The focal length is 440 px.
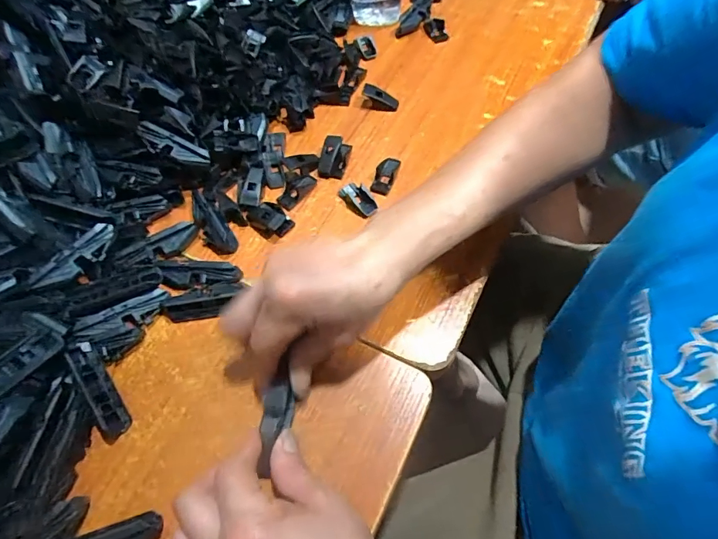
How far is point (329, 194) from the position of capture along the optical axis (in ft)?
1.372

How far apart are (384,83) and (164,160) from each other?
0.250 m

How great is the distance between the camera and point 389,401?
321mm

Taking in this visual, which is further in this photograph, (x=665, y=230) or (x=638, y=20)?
(x=638, y=20)

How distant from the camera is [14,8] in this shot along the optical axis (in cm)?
40.2

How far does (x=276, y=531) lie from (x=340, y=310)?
12.6 centimetres

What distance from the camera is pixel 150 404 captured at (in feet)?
1.088

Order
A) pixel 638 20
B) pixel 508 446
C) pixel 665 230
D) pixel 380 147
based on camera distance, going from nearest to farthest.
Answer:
pixel 665 230, pixel 638 20, pixel 508 446, pixel 380 147

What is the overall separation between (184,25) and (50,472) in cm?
41.8

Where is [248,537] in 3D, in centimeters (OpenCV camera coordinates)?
(-5.6, 13.7, 22.4)

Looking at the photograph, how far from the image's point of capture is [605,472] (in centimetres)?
22.3

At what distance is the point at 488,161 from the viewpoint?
30.7 centimetres

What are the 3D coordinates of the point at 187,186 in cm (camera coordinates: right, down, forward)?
(-16.5, -8.0, 42.2)

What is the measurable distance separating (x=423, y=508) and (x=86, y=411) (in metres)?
0.295

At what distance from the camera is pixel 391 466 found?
0.300m

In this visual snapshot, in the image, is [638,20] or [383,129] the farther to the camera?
[383,129]

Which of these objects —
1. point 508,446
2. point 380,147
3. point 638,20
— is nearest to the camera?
point 638,20

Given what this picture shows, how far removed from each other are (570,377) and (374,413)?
14.0 centimetres

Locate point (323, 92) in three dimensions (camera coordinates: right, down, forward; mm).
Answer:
(-40, -195, 482)

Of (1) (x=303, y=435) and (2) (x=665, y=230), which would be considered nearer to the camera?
(2) (x=665, y=230)

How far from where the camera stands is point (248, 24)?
0.493 m

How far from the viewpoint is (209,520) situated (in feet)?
0.824

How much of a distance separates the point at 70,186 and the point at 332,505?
0.347m
